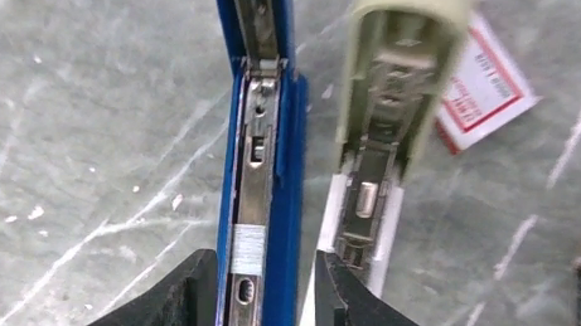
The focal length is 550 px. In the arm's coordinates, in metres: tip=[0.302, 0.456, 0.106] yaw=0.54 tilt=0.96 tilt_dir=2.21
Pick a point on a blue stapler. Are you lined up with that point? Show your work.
Blue stapler: at (270, 281)
Spot straight below the gripper: (299, 257)
Gap right in the picture ≈ -0.010 m
Gap up in the picture ≈ -0.009 m
Picture right, in the arm's axes = (cos(yaw), sin(yaw)) = (cos(0.54), sin(0.54)) = (0.858, 0.514)
Picture up, in the arm's axes = (-sin(yaw), cos(yaw)) = (-0.514, 0.858)
Move = gap right · picture right + gap up · picture up = -0.010 · (0.858, 0.514) + (-0.009) · (-0.514, 0.858) = (-0.004, -0.013) m
Goal = tip + move = (0.302, 0.456) + (-0.004, -0.013) = (0.298, 0.443) m
Length of the move = √((-0.004)² + (-0.013)²) = 0.014 m
Lined up (within 0.02 m)? 0.014 < 0.02, so yes
